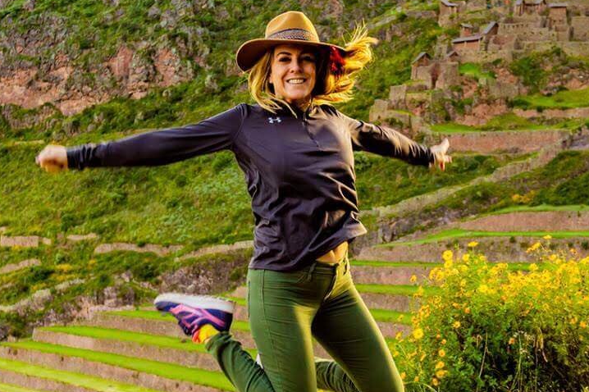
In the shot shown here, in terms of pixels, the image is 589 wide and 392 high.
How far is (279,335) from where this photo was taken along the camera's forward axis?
4.17 m

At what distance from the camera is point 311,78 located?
4.38 metres

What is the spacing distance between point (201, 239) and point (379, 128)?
33.6 meters

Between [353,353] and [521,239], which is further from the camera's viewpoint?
[521,239]

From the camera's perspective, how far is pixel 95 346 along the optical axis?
21.1 m

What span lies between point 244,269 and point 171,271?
3.72 metres

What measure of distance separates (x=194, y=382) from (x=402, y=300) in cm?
454

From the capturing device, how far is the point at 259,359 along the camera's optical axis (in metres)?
4.42

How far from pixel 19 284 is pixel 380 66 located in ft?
79.4

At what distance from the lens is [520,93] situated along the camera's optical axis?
37.0 metres

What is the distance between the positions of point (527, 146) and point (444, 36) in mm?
15128

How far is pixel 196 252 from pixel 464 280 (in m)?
28.9

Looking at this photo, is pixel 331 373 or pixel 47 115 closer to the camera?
pixel 331 373

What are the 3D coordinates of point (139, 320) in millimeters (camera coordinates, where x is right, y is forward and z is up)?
(-4553, 22627, -3675)

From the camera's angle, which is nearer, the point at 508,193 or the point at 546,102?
the point at 508,193

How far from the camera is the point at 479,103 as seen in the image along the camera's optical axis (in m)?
35.5

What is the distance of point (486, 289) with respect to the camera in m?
7.02

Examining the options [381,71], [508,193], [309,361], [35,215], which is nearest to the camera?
[309,361]

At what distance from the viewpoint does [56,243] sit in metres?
47.0

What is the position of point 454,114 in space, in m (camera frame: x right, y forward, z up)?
(6.74, 35.65, 3.48)

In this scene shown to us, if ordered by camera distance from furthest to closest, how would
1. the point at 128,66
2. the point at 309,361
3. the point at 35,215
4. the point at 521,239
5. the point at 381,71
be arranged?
the point at 128,66 → the point at 35,215 → the point at 381,71 → the point at 521,239 → the point at 309,361

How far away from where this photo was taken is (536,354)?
7.12m

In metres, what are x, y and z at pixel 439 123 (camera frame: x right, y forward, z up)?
(6.04, 35.29, 3.08)
